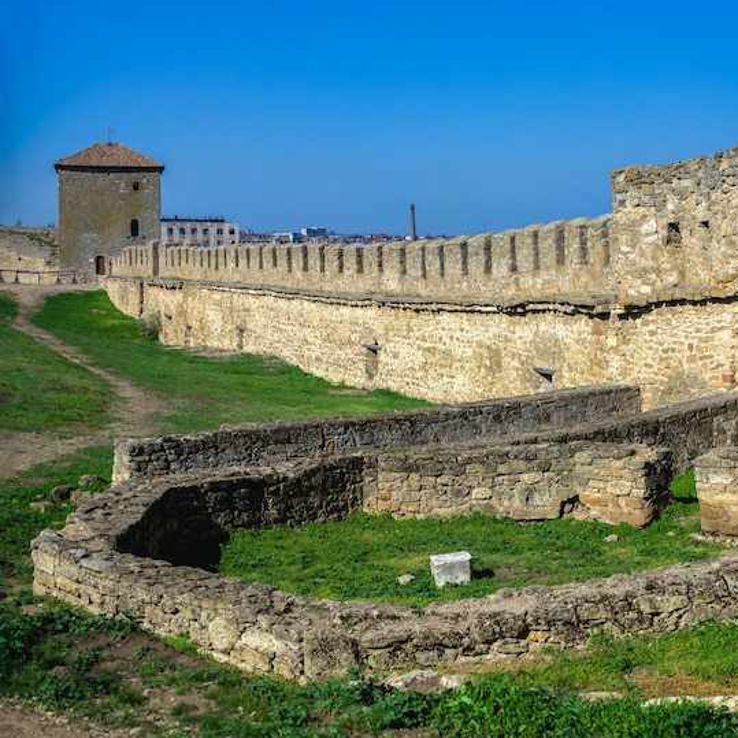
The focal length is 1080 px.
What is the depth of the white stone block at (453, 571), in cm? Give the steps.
Edges: (430, 569), (471, 569)
Real size ≈ 30.5 cm
Size in the image = 471 − 430 = 41 px
Depth = focal length × real size / size in the image = 1080 × 30.5 / 41 = 803.4 cm
